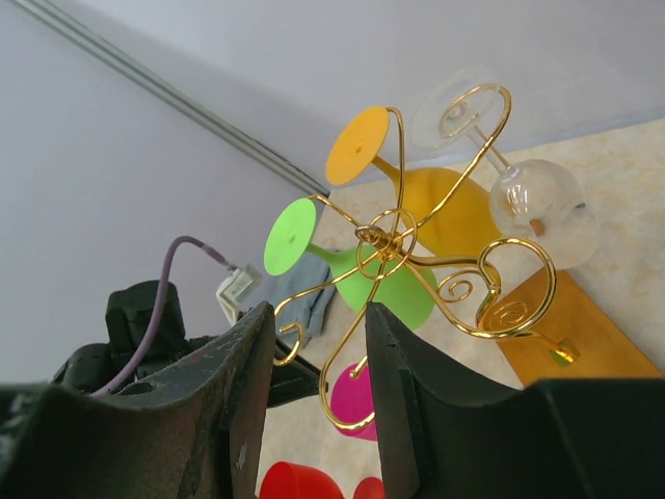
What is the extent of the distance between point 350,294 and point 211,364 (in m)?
0.321

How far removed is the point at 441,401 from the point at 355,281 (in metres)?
0.335

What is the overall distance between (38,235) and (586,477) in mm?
933

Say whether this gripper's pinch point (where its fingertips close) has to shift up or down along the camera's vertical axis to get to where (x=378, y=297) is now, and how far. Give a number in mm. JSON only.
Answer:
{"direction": "down", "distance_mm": 24}

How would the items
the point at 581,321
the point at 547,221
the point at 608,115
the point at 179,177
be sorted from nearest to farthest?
the point at 547,221
the point at 581,321
the point at 608,115
the point at 179,177

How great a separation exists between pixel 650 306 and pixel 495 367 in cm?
18.7

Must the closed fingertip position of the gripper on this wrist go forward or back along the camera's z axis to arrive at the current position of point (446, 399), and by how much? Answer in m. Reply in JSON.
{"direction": "back", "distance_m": 0.088}

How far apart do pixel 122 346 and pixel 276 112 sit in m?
0.596

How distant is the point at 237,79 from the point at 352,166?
562 millimetres

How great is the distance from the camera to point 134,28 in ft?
2.456

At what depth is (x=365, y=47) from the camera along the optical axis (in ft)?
1.980

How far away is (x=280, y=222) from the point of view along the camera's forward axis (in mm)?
390

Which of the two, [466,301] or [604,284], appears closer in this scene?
[604,284]

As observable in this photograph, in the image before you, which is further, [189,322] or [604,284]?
[189,322]

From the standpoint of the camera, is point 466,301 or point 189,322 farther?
point 189,322

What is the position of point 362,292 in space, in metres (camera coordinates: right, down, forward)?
(0.029, 0.039, 0.398)

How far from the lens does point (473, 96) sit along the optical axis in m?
0.262

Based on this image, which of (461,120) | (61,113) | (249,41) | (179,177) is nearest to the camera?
(461,120)

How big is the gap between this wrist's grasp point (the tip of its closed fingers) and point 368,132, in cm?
22.7

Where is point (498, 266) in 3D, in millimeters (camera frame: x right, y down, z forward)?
(243, 20, 594)

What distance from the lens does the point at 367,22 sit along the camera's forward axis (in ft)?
1.837

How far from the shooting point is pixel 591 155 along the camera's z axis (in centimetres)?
55.7

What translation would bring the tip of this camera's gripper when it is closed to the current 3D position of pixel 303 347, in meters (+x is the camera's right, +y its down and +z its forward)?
(-0.057, 0.181, 0.716)

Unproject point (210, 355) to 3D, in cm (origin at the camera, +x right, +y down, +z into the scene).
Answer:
(-2.8, 2.4, 9.4)

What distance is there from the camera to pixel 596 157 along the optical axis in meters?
0.551

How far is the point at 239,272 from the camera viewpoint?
17.13 inches

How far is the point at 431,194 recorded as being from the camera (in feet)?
1.191
